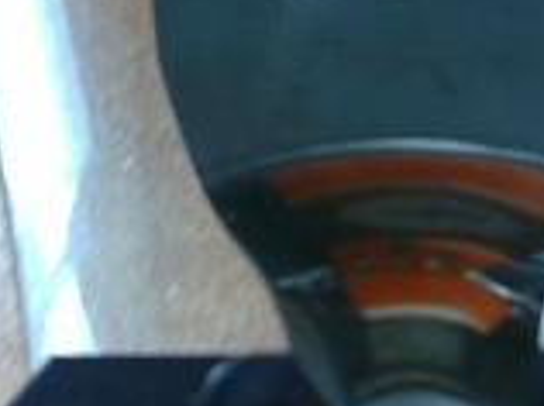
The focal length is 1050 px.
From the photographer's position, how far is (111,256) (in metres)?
0.268

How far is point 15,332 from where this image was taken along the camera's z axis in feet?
0.890

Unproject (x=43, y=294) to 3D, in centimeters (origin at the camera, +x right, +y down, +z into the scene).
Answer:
(-5.8, 2.3, 27.0)

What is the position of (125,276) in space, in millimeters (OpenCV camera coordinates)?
(-37, 19, 268)

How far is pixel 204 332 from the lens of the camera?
268 millimetres

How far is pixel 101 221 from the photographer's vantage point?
268 millimetres

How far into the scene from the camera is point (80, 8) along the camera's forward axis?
10.45 inches

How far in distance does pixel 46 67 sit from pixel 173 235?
53 mm

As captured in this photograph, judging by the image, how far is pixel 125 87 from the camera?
0.266 meters

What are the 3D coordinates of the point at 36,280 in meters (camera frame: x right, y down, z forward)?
(-0.060, 0.020, 0.270)

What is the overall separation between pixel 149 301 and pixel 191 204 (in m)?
0.027

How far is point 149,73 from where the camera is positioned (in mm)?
265

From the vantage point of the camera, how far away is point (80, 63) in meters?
0.266

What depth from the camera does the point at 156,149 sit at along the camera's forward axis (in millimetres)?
266
